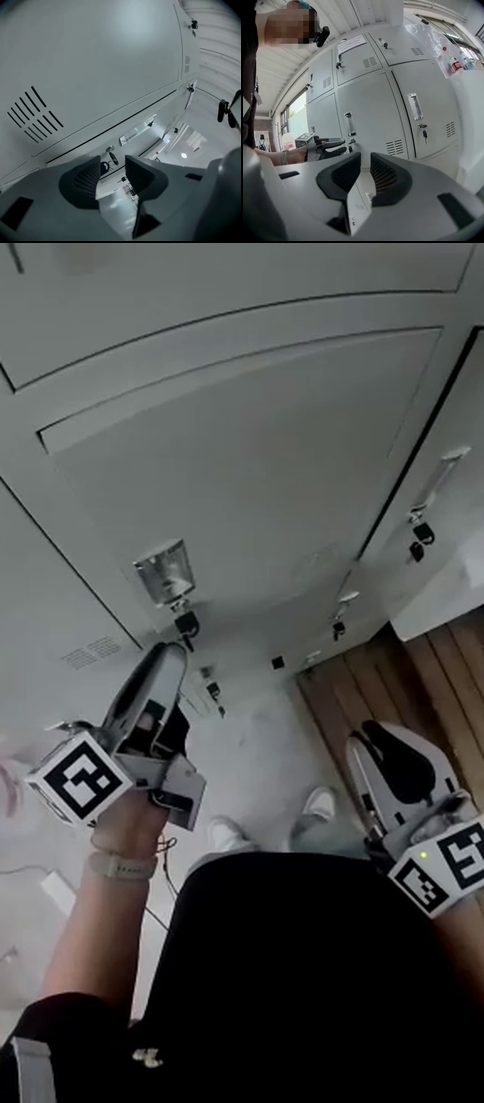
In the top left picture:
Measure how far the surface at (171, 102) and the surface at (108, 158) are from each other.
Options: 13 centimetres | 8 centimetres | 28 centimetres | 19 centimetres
28 centimetres
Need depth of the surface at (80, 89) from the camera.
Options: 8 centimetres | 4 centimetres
8 centimetres
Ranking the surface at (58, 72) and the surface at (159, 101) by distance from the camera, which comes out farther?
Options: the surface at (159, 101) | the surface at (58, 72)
the surface at (159, 101)
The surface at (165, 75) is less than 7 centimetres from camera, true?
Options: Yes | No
No
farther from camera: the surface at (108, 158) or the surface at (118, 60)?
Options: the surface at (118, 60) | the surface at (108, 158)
the surface at (108, 158)
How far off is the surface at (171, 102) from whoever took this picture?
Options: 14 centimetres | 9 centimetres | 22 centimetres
22 centimetres
